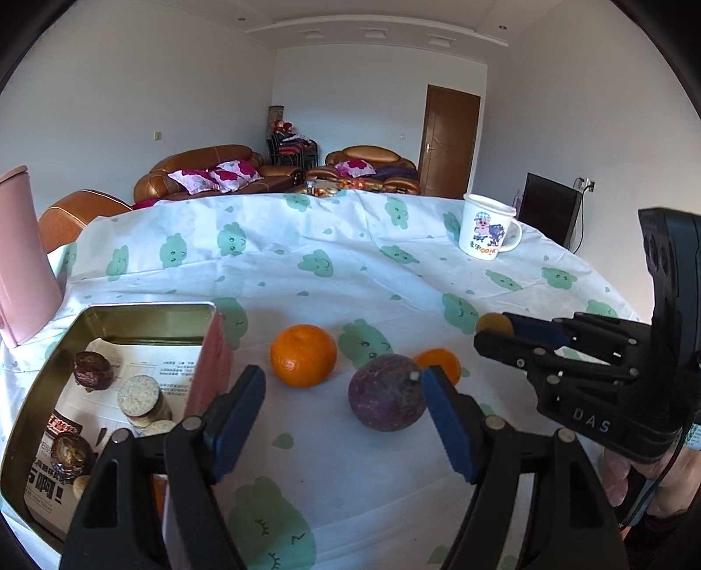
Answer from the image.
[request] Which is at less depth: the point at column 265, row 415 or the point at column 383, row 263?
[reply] The point at column 265, row 415.
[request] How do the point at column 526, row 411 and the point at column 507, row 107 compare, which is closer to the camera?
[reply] The point at column 526, row 411.
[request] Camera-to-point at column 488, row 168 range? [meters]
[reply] 3.14 meters.
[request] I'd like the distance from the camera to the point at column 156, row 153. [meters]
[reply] 1.95 meters.
